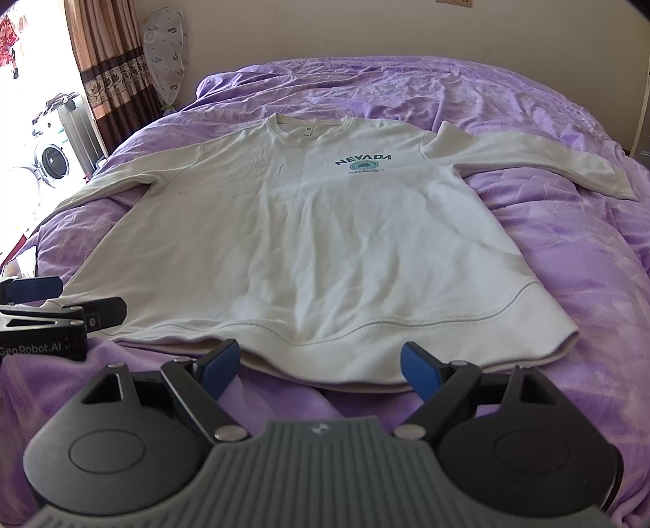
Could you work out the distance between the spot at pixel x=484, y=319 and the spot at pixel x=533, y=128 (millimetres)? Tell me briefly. Around 619 mm, point to point.
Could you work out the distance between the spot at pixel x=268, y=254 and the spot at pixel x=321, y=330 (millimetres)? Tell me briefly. Around 144 mm, point to point.
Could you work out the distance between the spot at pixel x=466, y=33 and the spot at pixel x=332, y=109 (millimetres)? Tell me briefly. Around 1707 mm, point to point.
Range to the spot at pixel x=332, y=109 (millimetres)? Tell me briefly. Close to 667 mm.
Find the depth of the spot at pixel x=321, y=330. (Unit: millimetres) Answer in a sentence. It's roughly 232 mm from the lens.
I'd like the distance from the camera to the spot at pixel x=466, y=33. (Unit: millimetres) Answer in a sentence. That's 1394 mm.
